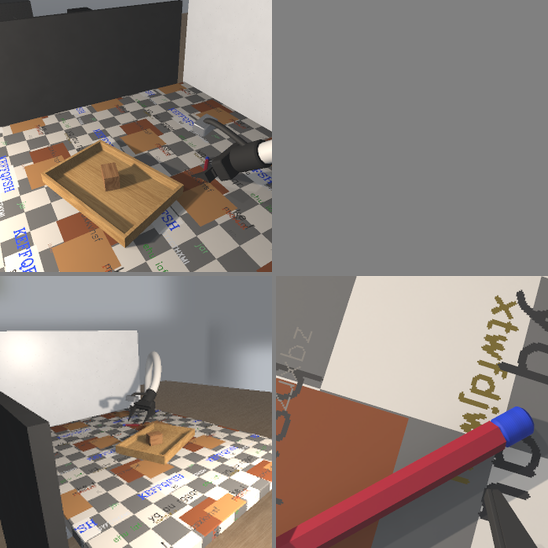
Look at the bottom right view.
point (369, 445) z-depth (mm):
121
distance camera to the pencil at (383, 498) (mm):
112
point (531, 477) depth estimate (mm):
128
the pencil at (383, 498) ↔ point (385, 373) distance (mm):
39
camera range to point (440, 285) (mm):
130
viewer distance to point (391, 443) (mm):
123
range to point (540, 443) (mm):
130
